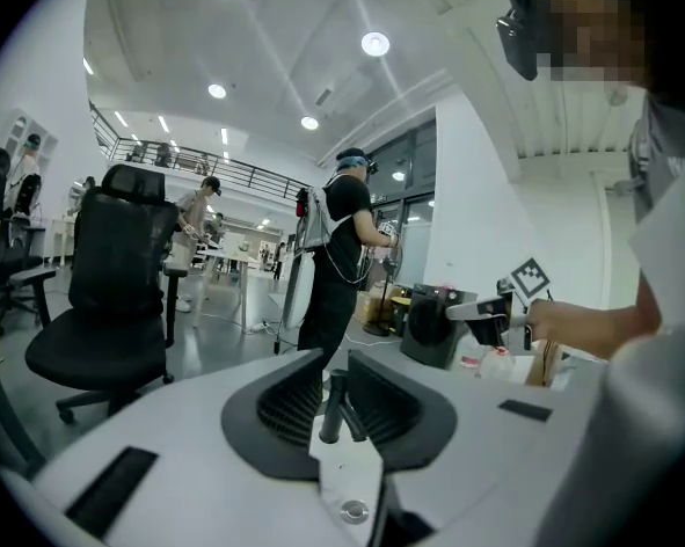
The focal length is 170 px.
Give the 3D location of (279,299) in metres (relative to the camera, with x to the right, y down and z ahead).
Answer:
(-1.219, 0.516, 3.276)

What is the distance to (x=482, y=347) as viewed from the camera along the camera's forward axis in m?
1.321

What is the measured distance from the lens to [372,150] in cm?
457.7

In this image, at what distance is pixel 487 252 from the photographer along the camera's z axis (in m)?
1.881

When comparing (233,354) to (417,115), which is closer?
(233,354)

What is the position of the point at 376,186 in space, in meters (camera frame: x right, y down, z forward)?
(0.944, -2.417, 4.480)

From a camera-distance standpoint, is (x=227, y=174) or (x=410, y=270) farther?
(x=227, y=174)

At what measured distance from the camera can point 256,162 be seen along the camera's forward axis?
16.194 ft

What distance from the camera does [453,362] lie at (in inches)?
57.81

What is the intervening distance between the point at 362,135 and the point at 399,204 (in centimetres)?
261.9

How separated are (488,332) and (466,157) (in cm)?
313.2

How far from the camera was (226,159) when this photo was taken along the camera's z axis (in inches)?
166.96

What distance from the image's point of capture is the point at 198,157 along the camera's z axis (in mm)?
3926

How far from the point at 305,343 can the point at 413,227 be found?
328.8cm

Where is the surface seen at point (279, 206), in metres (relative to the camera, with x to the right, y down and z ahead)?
(-2.081, -2.226, 5.388)

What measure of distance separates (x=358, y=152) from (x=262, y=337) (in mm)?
1816

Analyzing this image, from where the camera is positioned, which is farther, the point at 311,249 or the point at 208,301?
the point at 208,301

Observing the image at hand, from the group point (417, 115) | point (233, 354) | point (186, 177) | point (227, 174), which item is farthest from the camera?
point (227, 174)

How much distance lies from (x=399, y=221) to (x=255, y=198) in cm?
439.0

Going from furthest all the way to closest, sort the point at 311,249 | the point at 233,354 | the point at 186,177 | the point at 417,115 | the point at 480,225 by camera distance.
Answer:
the point at 186,177 > the point at 417,115 > the point at 480,225 > the point at 233,354 > the point at 311,249

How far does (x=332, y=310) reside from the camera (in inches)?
36.09

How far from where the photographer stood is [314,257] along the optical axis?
939mm

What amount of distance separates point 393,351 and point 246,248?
2.002 meters
